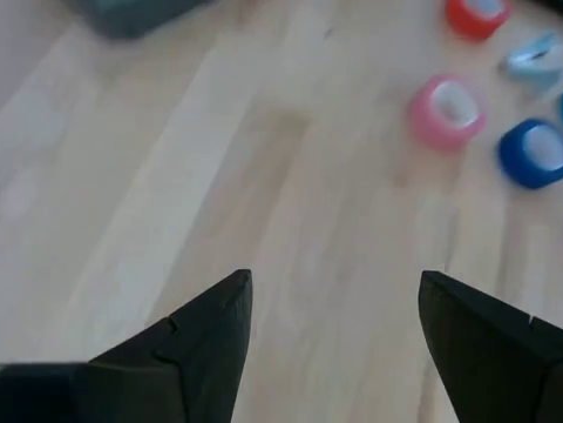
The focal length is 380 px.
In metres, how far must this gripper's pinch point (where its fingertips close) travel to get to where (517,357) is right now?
0.053

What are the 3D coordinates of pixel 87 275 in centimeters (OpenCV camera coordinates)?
(-11.6, 3.8, 23.1)

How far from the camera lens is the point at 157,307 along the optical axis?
23.4 centimetres

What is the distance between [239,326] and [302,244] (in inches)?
7.03

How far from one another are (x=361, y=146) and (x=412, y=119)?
0.185 feet

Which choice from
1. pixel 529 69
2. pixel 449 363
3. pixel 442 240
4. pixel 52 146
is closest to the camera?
pixel 449 363

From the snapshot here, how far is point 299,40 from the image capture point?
0.328 meters

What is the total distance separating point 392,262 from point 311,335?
3.23 inches

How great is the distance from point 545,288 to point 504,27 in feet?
0.921

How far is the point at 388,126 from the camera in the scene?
0.320 m

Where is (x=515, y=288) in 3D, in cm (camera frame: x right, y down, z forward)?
(18.9, 6.2, 29.6)

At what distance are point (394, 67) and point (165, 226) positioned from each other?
24.5 centimetres

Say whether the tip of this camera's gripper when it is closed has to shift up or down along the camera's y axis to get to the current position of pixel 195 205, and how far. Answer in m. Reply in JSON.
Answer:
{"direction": "up", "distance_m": 0.025}

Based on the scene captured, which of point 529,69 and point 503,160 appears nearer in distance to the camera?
point 503,160

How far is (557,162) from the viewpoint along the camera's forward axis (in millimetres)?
316

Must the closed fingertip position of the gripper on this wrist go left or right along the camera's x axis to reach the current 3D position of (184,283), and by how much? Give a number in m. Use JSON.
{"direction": "left", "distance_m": 0.076}

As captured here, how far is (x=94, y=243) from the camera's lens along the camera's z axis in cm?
23.8

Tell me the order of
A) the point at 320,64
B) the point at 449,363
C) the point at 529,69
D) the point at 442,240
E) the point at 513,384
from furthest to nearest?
the point at 529,69 > the point at 320,64 > the point at 442,240 > the point at 449,363 > the point at 513,384

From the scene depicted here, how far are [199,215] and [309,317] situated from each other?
3.94 inches

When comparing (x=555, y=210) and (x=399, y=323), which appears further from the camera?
(x=555, y=210)

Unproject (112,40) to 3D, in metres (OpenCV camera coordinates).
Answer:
(-0.125, -0.126, 0.286)

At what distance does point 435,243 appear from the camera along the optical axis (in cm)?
29.3

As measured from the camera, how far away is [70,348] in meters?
0.217

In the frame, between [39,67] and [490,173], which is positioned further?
[490,173]

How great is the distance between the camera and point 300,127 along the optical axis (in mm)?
299

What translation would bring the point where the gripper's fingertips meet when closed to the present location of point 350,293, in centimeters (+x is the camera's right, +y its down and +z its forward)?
(3.3, 3.7, 15.5)

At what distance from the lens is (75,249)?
235mm
